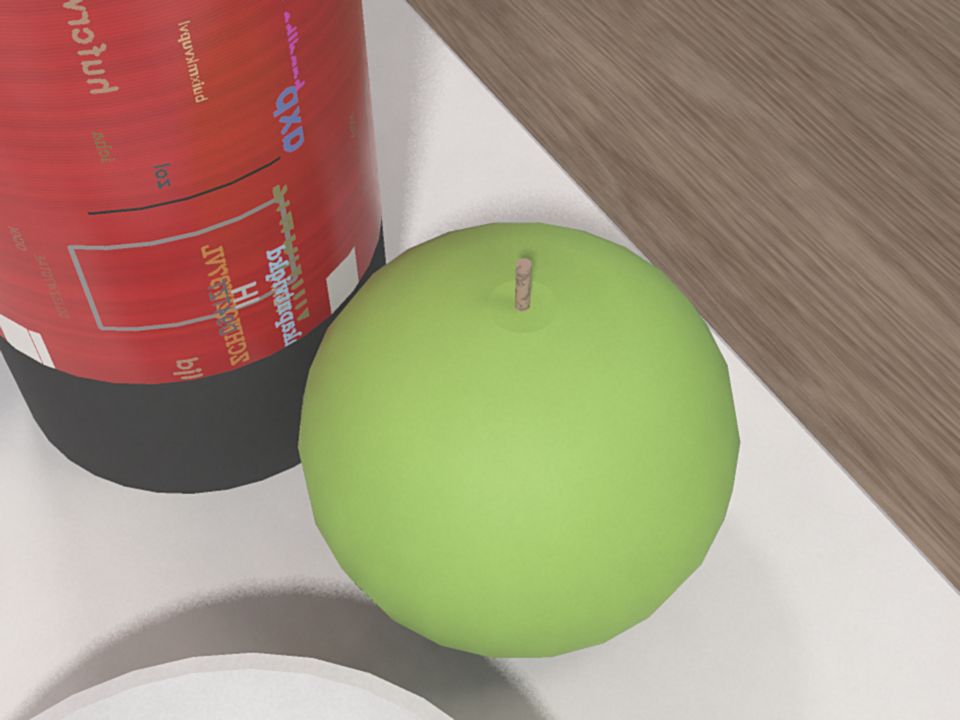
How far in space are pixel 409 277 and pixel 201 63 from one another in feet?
0.168

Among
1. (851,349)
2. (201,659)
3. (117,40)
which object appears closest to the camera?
(117,40)

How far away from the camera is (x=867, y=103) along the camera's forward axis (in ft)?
5.806

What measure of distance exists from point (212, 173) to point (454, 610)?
3.26 inches

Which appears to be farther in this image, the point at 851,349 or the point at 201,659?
the point at 851,349

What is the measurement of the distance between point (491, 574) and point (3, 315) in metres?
0.109

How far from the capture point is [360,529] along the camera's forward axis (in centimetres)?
20.9

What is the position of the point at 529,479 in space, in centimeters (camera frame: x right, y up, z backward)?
(0.8, -1.9, -19.6)

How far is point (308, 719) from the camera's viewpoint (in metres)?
0.219

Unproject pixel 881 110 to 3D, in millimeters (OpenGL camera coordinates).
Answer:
(566, 352, -1760)

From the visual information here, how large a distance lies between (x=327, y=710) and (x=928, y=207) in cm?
157.3

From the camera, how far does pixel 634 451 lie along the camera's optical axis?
7.87 inches

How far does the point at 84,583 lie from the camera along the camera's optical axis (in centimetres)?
26.0

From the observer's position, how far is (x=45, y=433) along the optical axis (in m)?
0.279

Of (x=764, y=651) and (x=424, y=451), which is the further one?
(x=764, y=651)

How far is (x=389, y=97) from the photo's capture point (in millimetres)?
355

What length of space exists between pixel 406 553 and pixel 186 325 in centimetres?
6.2

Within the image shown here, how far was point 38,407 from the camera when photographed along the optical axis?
26.7cm

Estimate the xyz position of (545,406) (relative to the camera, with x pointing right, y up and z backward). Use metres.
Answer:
(0.010, -0.007, -0.198)

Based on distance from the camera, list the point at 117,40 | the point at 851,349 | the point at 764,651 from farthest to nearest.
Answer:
the point at 851,349 > the point at 764,651 > the point at 117,40

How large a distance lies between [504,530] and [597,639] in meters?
0.036

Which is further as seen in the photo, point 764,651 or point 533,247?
point 764,651

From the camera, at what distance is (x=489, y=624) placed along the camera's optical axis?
20.9 centimetres
